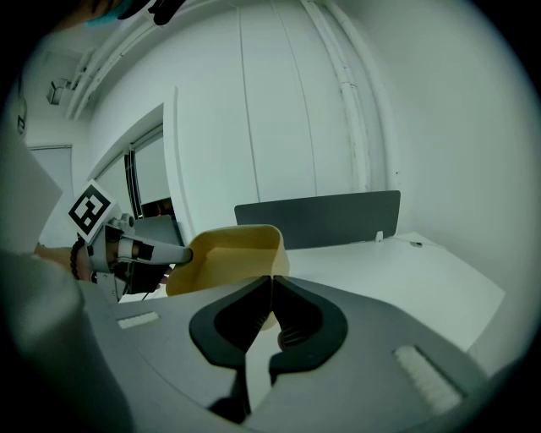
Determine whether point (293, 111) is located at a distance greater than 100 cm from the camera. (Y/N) N
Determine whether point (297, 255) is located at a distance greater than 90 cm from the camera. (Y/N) N
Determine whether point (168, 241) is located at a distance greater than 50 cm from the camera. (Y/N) Y
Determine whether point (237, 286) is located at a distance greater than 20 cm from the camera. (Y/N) N
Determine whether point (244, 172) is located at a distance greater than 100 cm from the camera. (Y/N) N
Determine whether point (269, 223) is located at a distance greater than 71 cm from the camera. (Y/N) N
